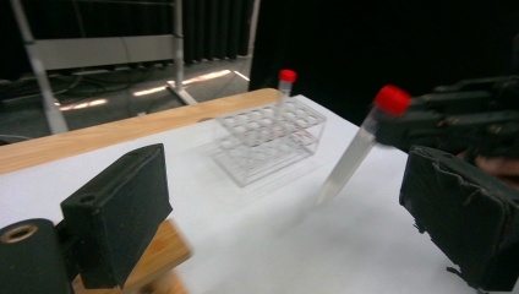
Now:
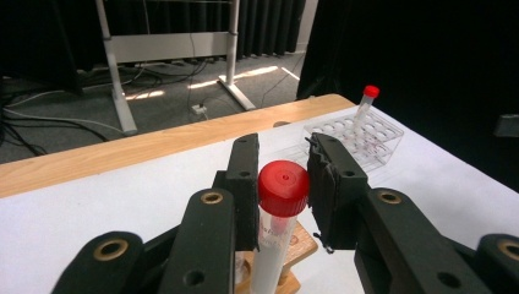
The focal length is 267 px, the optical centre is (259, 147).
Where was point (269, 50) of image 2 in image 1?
[221, 54]
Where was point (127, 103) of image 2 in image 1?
[62, 114]
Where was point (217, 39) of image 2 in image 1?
[160, 43]
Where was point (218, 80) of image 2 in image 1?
[167, 86]
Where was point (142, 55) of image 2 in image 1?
[76, 61]
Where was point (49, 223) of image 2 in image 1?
out of view
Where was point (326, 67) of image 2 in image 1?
[274, 68]
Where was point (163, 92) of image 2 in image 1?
[105, 100]
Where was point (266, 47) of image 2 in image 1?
[217, 51]
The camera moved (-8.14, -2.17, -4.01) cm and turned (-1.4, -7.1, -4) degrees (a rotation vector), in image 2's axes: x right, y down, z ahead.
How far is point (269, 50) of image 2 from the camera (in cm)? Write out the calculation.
In image 1: (221, 54)
Lens distortion: small
Corrected for the turn = (221, 54) rotated by (1.4, 7.1, 4) degrees = (261, 46)
Shift in x = 261 - 269 = -8 px, too small to triangulate
Depth ~ 256.9 cm
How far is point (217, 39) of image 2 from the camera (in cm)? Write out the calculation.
In image 1: (160, 43)
Lens distortion: small
Corrected for the turn = (160, 43) rotated by (1.4, 7.1, 4) degrees = (203, 34)
Shift in x = 203 - 217 = -14 px
Pixels from centre = 203 - 259 = -56 px
Depth = (focal length * move right - pixels from centre * move ahead) / shift = (267 * (-8.14) - (-56) * (-4.01)) / (-14) = (-2173.38 - 224.56) / (-14) = -2397.94 / (-14) = 171.3 cm
